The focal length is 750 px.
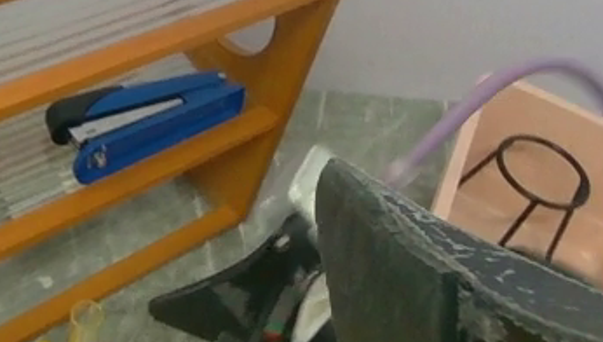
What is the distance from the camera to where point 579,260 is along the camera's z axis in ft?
2.713

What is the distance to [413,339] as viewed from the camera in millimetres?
103

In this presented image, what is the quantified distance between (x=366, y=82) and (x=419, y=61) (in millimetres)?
63

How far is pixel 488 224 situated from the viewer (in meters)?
0.822

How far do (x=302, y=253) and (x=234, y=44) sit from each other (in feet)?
1.072

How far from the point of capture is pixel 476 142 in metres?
0.726

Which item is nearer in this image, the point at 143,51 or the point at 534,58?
the point at 143,51

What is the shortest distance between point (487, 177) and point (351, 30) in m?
0.204

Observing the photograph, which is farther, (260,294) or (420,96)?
(420,96)

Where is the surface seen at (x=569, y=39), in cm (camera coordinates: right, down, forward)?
(29.3, -15.0, 90.1)

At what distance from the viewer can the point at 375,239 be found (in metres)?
0.117

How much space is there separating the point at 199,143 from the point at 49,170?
4.54 inches

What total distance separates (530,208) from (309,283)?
477 millimetres

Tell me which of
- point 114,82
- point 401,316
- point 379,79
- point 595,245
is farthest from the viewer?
point 379,79

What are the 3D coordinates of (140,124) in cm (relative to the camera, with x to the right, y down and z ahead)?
(-11.5, -3.3, 53.3)

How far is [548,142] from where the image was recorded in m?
0.735

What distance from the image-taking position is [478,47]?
891 millimetres

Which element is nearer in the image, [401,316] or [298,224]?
[401,316]

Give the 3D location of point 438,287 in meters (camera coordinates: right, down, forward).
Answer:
(0.015, 0.013, 0.094)

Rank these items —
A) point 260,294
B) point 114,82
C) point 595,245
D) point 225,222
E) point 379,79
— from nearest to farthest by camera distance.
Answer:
point 260,294, point 114,82, point 225,222, point 595,245, point 379,79

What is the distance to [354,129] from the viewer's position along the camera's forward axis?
86.6cm

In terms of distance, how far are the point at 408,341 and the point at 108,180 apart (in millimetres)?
444

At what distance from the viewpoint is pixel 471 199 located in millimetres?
831
